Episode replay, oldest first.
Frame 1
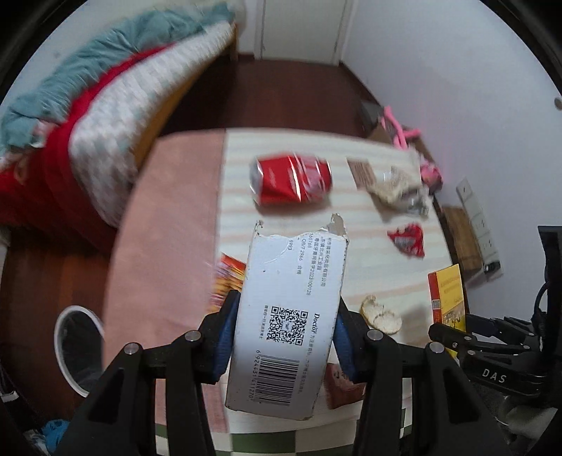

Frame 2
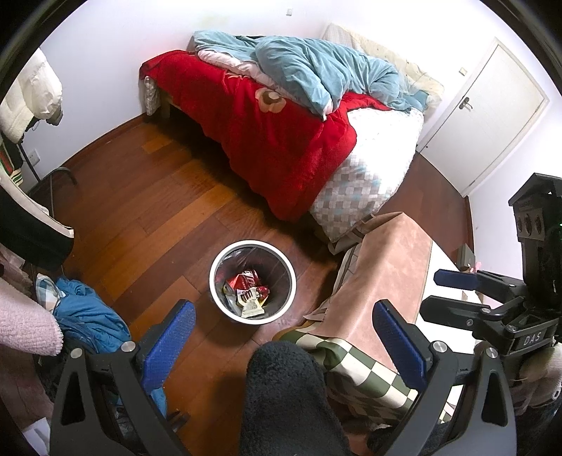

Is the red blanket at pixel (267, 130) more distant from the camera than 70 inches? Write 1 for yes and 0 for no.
0
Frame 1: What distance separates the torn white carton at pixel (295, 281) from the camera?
3.7 inches
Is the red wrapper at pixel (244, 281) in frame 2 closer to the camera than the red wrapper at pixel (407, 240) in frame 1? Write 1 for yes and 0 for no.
0
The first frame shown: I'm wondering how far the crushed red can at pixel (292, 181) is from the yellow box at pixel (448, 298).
9.6 inches
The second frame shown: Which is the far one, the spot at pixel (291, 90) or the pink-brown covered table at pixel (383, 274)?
the spot at pixel (291, 90)
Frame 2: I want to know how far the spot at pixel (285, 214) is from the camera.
36.0 inches
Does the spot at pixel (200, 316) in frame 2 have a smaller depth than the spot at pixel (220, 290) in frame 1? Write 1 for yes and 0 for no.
0
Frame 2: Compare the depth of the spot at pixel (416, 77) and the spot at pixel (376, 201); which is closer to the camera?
the spot at pixel (376, 201)
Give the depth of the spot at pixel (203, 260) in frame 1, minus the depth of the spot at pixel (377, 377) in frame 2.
-4.0 inches
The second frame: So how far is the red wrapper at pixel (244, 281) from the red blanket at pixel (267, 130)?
21.6 inches
